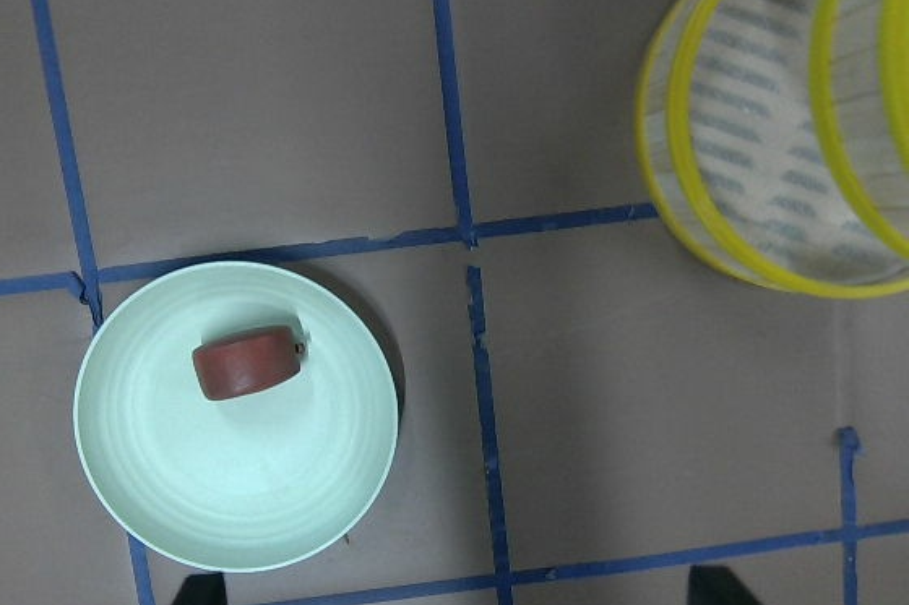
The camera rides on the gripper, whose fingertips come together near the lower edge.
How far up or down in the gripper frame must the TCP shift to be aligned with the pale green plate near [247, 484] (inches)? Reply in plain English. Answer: The gripper's vertical error to the pale green plate near [247, 484], expressed in its own frame, is 3 in down.
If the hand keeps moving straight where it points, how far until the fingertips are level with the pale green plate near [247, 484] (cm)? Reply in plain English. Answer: Only counting the approach direction, the pale green plate near [247, 484] is forward of the fingertip plane by 33 cm.
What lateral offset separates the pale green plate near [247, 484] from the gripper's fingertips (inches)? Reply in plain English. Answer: With respect to the gripper tips, the lateral displacement of the pale green plate near [247, 484] is 4 in left.
